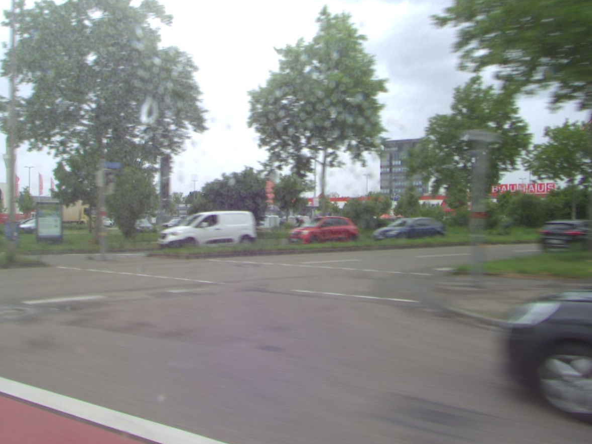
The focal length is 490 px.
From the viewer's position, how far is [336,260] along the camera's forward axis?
59.8 feet

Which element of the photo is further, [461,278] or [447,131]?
[447,131]

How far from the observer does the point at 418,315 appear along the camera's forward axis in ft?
28.6

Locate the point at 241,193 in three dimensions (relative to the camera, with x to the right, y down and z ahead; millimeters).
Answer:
(-4232, -2099, 37552)

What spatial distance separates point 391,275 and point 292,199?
52744 mm

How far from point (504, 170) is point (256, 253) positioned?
101 ft

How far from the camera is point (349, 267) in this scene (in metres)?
16.0

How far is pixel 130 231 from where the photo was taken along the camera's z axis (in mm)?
34189

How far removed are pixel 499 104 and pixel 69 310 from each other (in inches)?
507

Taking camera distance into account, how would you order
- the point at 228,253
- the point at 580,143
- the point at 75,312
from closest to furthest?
the point at 75,312 < the point at 228,253 < the point at 580,143

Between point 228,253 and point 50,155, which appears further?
point 50,155

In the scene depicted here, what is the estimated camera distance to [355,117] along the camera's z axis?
98.4 ft

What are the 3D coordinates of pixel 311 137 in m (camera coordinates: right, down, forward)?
(0.86, -4.90, 30.34)

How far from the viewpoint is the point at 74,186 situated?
3723cm

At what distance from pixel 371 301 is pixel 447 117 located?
121 feet

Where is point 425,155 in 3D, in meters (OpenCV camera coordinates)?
(9.97, -4.96, 40.08)

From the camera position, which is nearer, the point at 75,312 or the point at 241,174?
the point at 75,312

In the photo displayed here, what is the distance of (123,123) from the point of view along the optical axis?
27.2 m

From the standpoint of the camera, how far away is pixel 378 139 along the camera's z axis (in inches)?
1366

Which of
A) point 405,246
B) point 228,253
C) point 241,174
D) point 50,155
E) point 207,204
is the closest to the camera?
point 228,253

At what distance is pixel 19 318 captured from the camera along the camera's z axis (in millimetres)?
7410

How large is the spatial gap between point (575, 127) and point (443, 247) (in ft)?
107

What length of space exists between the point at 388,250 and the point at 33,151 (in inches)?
809
